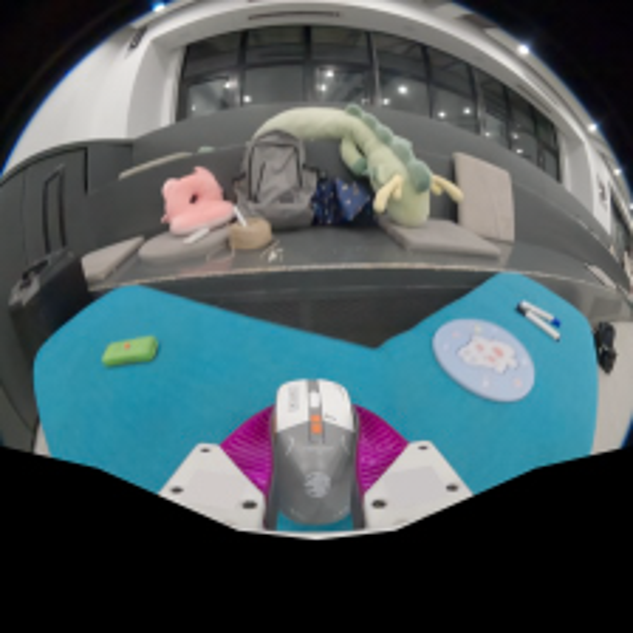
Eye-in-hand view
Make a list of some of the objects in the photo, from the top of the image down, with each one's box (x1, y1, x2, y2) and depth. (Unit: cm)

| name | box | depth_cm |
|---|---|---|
| green dragon plush toy | [254, 105, 463, 226] | 76.0 |
| gray backpack | [235, 130, 316, 229] | 85.7 |
| gray cushion | [452, 153, 514, 243] | 101.3 |
| pink neck pillow | [161, 167, 235, 235] | 92.4 |
| dark blue fabric bag | [311, 175, 373, 226] | 92.8 |
| gray cushion | [379, 215, 500, 257] | 83.6 |
| brown tape roll | [229, 218, 271, 249] | 74.8 |
| gray cushion | [138, 226, 229, 263] | 74.6 |
| round blue mouse pad | [432, 319, 534, 401] | 31.9 |
| green eraser | [102, 336, 158, 367] | 31.2 |

